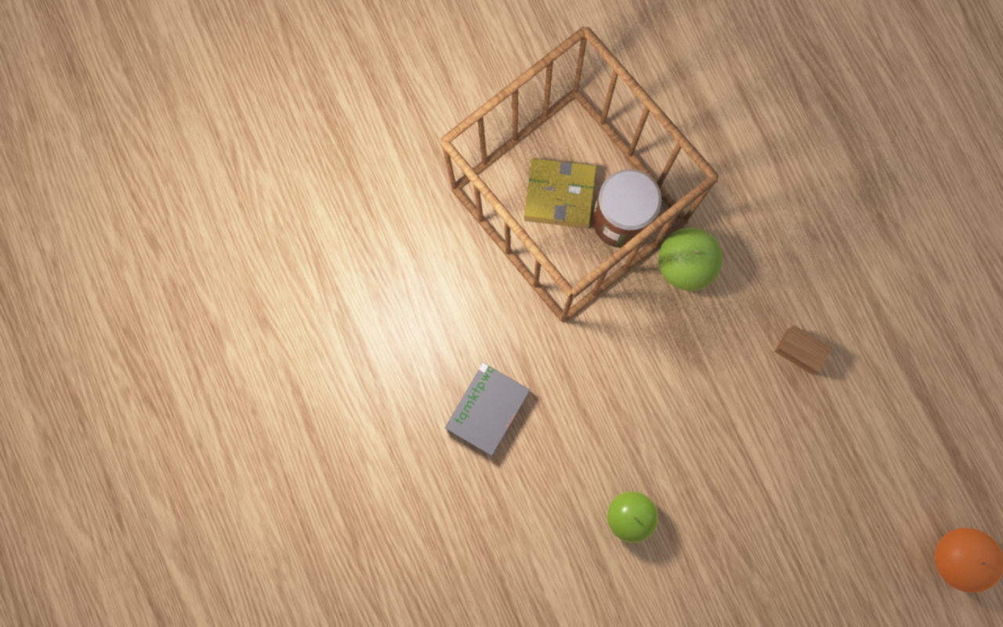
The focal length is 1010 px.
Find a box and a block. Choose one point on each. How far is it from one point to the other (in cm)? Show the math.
Box: at (487, 409), depth ~ 123.4 cm
Block: at (803, 349), depth ~ 123.5 cm
Offset in the image plane ~ 39.3 cm
Depth offset = 123.5 - 123.4 = 0.1 cm
Straight-line distance = sqrt(offset in the image plane**2 + depth offset**2) = sqrt(39.3**2 + 0.1**2) = 39.3 cm
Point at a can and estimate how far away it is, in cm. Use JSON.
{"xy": [625, 206], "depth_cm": 118.5}
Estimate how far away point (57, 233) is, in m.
1.303
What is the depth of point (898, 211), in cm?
129.2
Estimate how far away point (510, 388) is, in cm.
123.7
